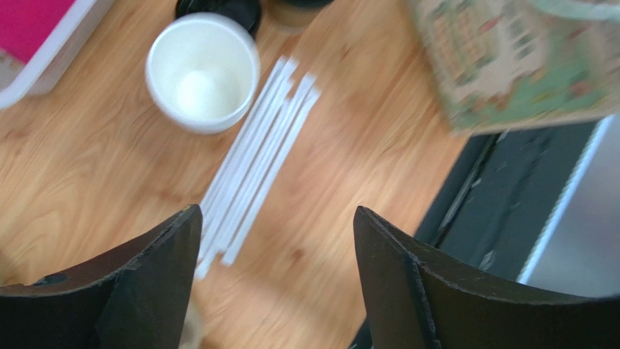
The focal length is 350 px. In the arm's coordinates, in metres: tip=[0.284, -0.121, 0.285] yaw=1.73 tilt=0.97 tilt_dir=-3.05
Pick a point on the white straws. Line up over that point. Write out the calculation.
White straws: at (254, 170)
Spot straight below the gripper: (255, 210)
Offset right in the picture ≈ -0.002 m
Offset up in the picture ≈ 0.048 m
Picture right, in the arm's axes = (cos(yaw), sin(yaw)) = (cos(1.73), sin(1.73)) = (-0.159, 0.987)
Picture up, in the arm's axes = (-sin(yaw), cos(yaw)) = (-0.987, -0.159)
Move = offset right × picture right + offset up × picture up = -0.002 × (-0.159, 0.987) + 0.048 × (-0.987, -0.159) = (-0.047, -0.010) m
New position = tip + move = (0.284, -0.121) + (-0.047, -0.010) = (0.237, -0.131) m
Length of the move = √((-0.047)² + (-0.010)²) = 0.048 m
Lined up before moving (within 0.02 m)? 0.048 ≥ 0.02, so no
